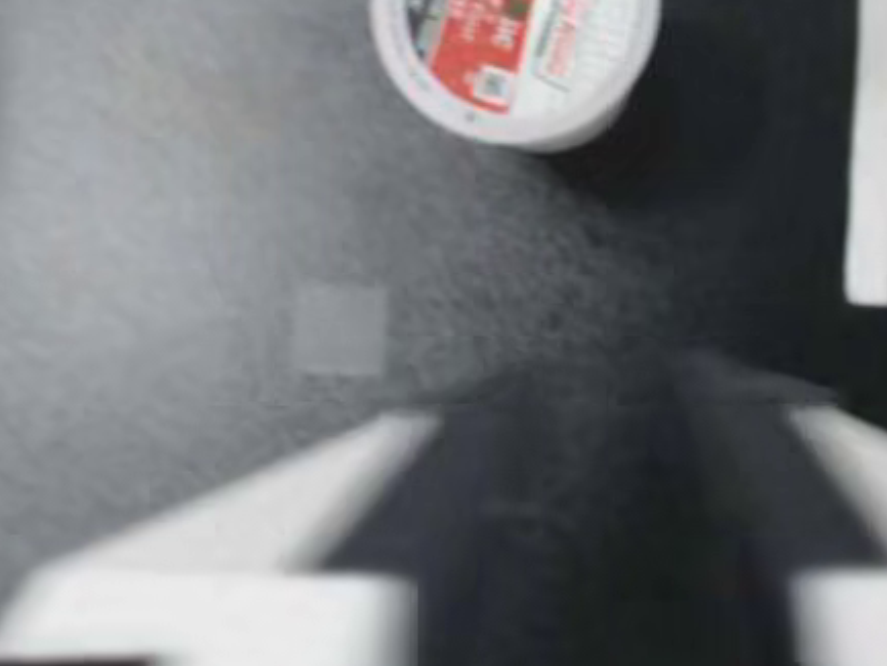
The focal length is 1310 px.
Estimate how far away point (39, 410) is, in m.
0.27
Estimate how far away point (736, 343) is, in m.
0.26
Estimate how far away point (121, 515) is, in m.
0.27
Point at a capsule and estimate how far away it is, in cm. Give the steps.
Position in the image: (517, 9)
Edge pixels: (371, 17), (658, 17)
Size in pixels = 658 - 371 = 287 px
True size ≈ 5.0 cm
Distance from the camera = focal length × true size / size in pixels = 1310 × 5.0 / 287 = 22.8 cm
